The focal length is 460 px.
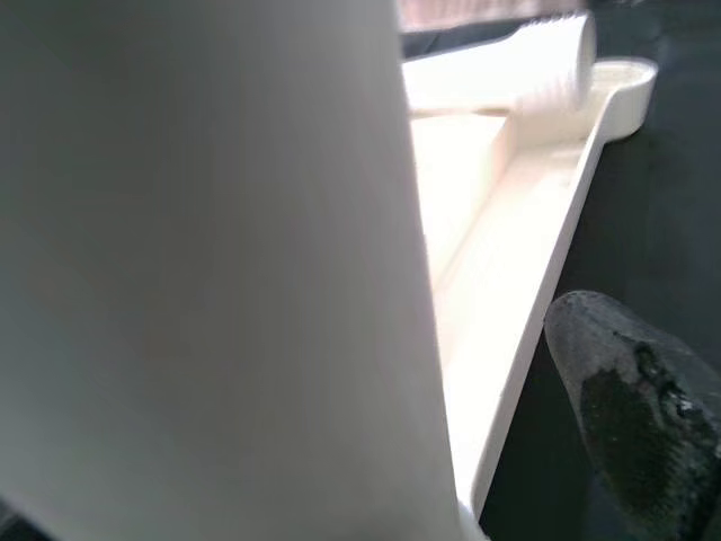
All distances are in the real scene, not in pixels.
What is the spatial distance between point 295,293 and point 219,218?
0.68 inches

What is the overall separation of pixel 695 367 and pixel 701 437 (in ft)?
0.033

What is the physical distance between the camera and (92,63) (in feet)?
0.171

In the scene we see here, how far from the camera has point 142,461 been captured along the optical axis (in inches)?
3.02

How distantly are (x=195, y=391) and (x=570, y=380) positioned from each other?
6.7cm

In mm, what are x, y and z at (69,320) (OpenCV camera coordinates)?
(-43, 8, 67)

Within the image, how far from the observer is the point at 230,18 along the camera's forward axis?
5.7 cm

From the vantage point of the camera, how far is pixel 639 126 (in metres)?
0.318

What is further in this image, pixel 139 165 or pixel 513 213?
pixel 513 213

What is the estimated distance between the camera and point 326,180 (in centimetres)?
6.9

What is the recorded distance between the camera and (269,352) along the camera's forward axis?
2.92 inches

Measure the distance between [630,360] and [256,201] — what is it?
0.062m

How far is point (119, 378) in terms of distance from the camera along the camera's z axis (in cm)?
7.2

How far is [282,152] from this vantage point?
65 millimetres

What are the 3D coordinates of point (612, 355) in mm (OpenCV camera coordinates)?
(42, 15, 75)

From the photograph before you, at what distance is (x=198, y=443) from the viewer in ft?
0.248

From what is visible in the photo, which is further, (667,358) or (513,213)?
(513,213)

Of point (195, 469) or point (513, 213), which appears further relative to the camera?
point (513, 213)

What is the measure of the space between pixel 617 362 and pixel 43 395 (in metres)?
0.093

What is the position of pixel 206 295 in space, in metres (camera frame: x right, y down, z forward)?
(-0.023, 0.004, 0.067)
